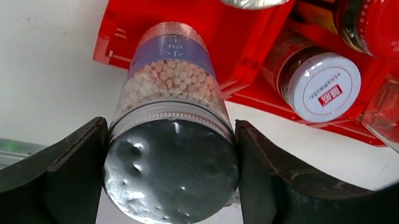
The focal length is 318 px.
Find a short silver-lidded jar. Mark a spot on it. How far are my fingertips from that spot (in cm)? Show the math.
Where the fingertips would meet: at (171, 126), depth: about 14.9 cm
Short silver-lidded jar: at (322, 87), depth: about 25.9 cm
Ahead = object depth - fingertip depth = 25.9 - 14.9 = 11.0 cm
Right of the fingertips: about 12.0 cm
Down from the fingertips: about -2.0 cm
Straight-line distance = sqrt(ahead^2 + right^2 + down^2) = sqrt(11.0^2 + 12.0^2 + (-2.0)^2) = 16.4 cm
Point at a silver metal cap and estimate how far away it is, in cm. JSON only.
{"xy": [172, 172], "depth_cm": 12.2}
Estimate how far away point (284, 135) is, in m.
0.400
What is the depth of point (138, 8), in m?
0.299
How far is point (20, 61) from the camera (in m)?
0.308
